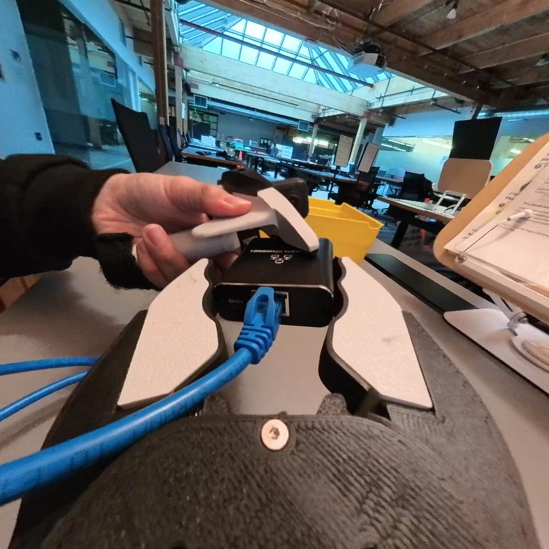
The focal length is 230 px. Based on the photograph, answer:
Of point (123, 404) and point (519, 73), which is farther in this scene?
point (519, 73)

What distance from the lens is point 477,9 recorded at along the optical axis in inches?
142.06

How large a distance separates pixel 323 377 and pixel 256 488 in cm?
4.2

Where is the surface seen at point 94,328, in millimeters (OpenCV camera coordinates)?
(-185, 56, 237)

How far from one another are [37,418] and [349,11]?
5.73m

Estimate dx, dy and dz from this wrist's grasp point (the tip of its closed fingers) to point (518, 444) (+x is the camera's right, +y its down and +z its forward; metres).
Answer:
(0.218, 0.160, 0.061)

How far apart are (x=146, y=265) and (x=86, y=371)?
4.12 inches

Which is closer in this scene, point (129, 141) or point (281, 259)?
point (281, 259)

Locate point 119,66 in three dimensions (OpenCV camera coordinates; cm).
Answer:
(-330.6, -443.2, 490.0)

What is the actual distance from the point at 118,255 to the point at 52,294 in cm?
19.0

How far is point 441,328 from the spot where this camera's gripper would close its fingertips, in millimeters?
340

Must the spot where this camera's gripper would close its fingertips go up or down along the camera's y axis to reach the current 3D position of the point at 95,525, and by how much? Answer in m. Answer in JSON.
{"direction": "down", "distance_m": 0.050}

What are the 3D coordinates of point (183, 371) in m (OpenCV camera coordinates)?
(-0.026, 0.028, 0.067)

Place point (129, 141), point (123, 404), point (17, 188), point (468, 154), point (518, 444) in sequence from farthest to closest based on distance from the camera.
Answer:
point (468, 154) > point (129, 141) > point (518, 444) > point (17, 188) > point (123, 404)

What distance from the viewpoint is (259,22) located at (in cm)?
402.1

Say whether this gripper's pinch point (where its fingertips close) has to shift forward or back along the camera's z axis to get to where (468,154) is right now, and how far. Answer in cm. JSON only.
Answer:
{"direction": "forward", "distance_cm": 139.3}

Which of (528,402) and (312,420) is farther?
(528,402)

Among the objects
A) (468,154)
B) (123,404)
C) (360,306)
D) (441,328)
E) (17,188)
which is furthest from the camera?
(468,154)

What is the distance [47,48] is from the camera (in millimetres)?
3656

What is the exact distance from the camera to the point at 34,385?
0.18 metres

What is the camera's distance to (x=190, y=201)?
6.20 inches

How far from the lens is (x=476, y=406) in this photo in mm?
59

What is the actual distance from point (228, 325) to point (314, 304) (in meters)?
0.20

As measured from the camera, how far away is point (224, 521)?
0.04 meters

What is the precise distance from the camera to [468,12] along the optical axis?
145.69 inches

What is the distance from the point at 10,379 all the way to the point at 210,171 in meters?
1.44

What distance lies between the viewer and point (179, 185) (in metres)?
0.16
